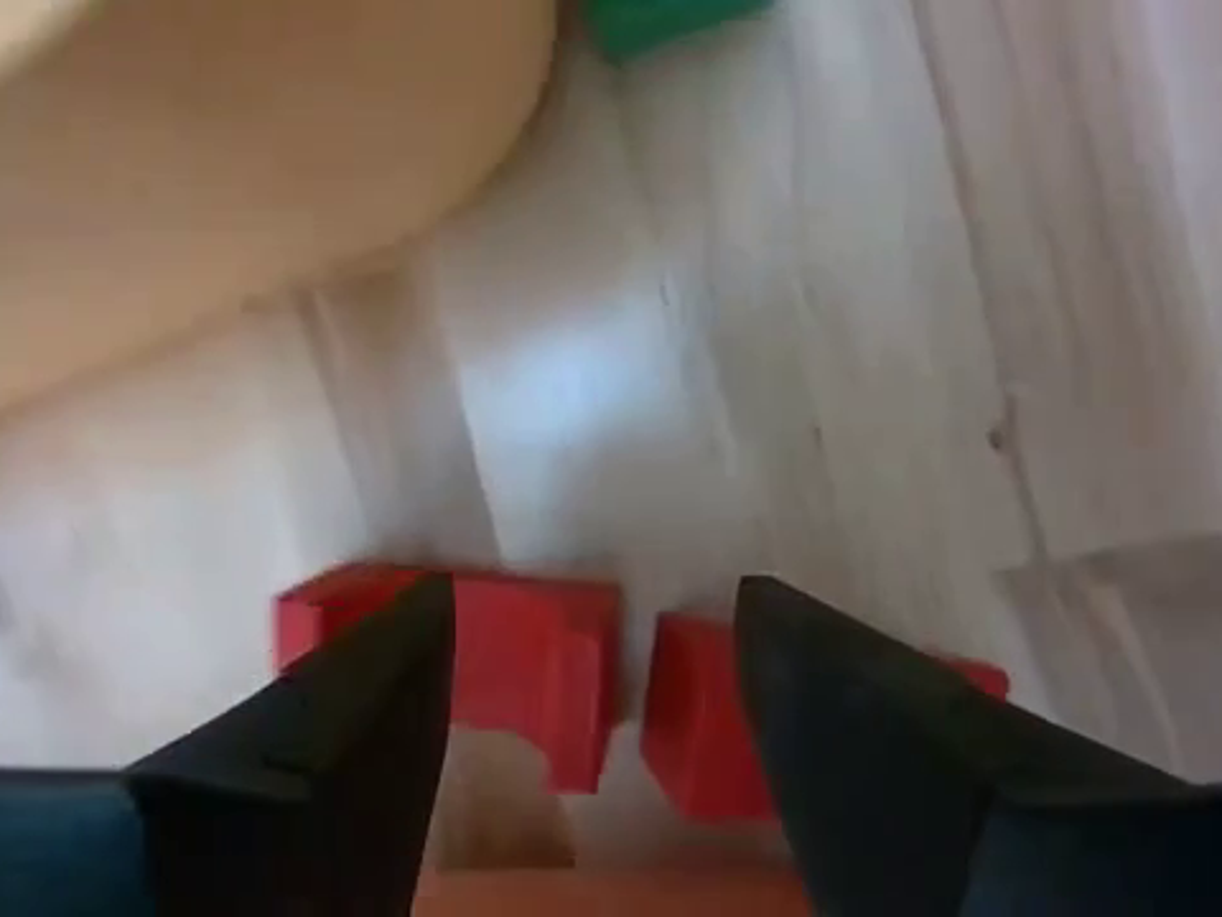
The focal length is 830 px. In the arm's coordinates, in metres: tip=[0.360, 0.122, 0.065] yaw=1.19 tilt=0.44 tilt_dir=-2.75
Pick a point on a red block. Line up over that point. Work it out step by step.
Red block: pixel (701, 755)
Where the gripper would land: (666, 554)
Error right in the image ≈ 0.009 m
Error up in the image ≈ -0.033 m
Image right, in the arm's axes = (cos(yaw), sin(yaw)) = (cos(1.19), sin(1.19)) = (0.372, 0.928)
Image up, in the arm's axes = (-sin(yaw), cos(yaw)) = (-0.928, 0.372)
Move = error right * image right + error up * image up = 0.009 * (0.372, 0.928) + (-0.033) * (-0.928, 0.372) = (0.034, -0.004) m
New position = tip + move = (0.360, 0.122) + (0.034, -0.004) = (0.394, 0.118) m
Distance to move = sqrt(0.034^2 + (-0.004)^2) = 0.034 m
Lined up before moving (within 0.02 m)? 0.034 >= 0.02, so no
